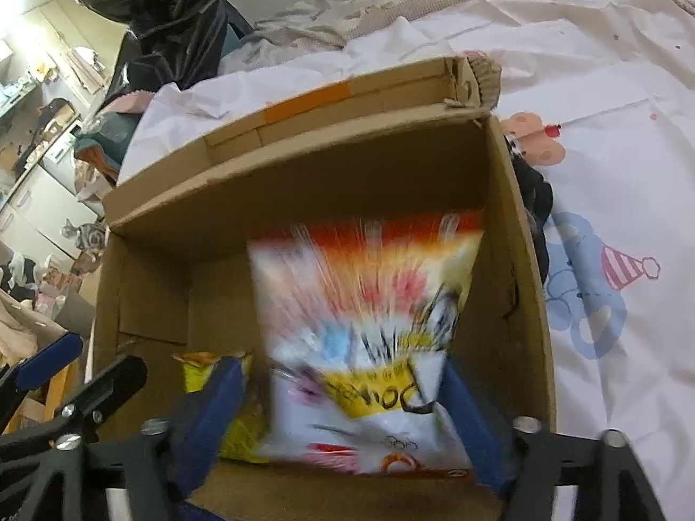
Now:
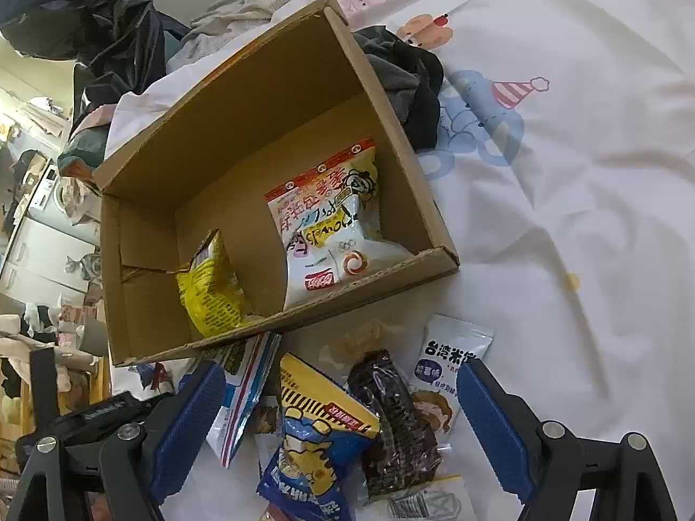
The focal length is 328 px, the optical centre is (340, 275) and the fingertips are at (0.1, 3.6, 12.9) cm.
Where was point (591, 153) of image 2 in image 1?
[671, 364]
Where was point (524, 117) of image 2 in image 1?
[628, 307]
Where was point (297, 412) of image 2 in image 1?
out of view
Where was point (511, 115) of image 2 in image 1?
[616, 300]
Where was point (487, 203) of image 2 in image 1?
[564, 398]
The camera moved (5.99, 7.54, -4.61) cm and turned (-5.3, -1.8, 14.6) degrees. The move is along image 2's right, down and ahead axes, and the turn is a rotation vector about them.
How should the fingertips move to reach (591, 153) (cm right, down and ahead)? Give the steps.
Match in image 1: (671, 364)
Lens distortion: too large to triangulate
Depth by eye ≈ 16.5 cm
Right of the camera ≈ 17.3 cm
Down from the camera ≈ -8.4 cm
From the fingertips = (right, down, depth) − fingertips = (17.3, -8.4, 16.5) − (0.1, 3.6, 12.9) = (17.2, -12.0, 3.6) cm
Is that point where the fingertips would close? no
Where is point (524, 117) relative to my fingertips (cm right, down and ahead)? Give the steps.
Match in image 1: (628, 307)
Lens distortion: too large to triangulate
Depth by eye ≈ 20.0 cm
Right of the camera ≈ 14.0 cm
Down from the camera ≈ -12.1 cm
From the fingertips = (right, down, depth) − fingertips = (14.0, -12.1, 20.0) − (0.1, 3.6, 12.9) = (13.9, -15.7, 7.1) cm
Is that point where the fingertips would close? no
